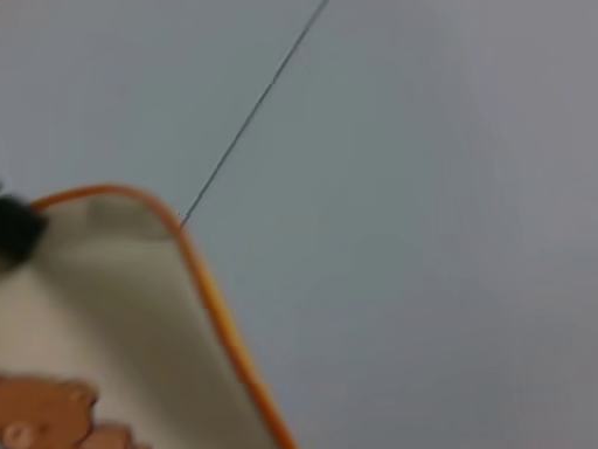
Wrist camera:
**From this vantage point, how far off is the spot at (481, 295)? (Unit: centimeters) Answer in JSON.**
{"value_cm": 54.9}

**From where this photo was taken, how far away is the spot at (429, 263)? (Unit: centimeters) Answer in JSON.**
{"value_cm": 56.9}

**quick q: the spot at (414, 261) farther from cam than the spot at (261, 126)? Answer in JSON.**
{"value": false}

**What's the z-distance of the spot at (6, 147) from the camera? (Unit: centimeters) Answer in JSON.**
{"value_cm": 77.8}

**What distance separates the spot at (276, 302) from the camera? (Unit: centimeters) Answer in JSON.**
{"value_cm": 59.9}

**Determine the distance from the spot at (429, 263) to the spot at (261, 126). (Unit: centimeters) Answer in JSON.**
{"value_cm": 21.0}

**Camera distance of the spot at (496, 350)? (Unit: centimeters) Answer in JSON.**
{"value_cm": 53.2}

